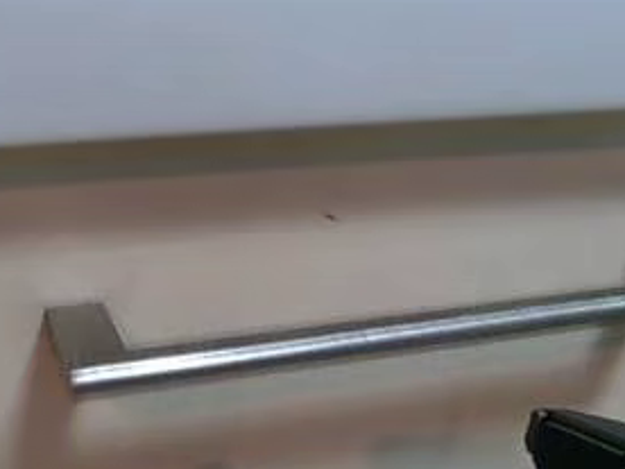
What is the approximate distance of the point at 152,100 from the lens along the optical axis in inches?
8.06

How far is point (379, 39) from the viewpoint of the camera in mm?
221

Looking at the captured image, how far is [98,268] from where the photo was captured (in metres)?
0.227

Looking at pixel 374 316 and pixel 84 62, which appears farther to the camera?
pixel 374 316

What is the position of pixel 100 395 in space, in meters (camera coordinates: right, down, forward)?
(-0.052, 0.040, 0.221)

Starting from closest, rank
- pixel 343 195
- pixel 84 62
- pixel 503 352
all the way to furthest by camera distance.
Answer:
1. pixel 84 62
2. pixel 343 195
3. pixel 503 352

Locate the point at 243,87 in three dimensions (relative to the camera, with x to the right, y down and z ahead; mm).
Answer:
(-16, -32, 212)

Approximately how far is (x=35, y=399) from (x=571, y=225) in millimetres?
167

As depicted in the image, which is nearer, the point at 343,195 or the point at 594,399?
the point at 343,195

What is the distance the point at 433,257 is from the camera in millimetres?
273

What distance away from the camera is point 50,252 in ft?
0.720

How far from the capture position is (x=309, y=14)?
209 millimetres

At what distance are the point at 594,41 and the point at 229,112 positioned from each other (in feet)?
0.316

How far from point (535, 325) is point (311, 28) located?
119 millimetres

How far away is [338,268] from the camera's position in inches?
10.21

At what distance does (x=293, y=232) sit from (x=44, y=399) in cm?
8.1

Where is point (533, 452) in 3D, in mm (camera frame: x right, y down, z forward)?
(24, 24, 105)

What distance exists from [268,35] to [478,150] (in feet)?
0.263

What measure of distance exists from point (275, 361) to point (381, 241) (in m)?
0.045

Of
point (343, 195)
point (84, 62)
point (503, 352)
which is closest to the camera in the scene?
point (84, 62)

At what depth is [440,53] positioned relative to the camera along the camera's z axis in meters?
0.230

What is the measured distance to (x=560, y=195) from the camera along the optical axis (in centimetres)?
28.6
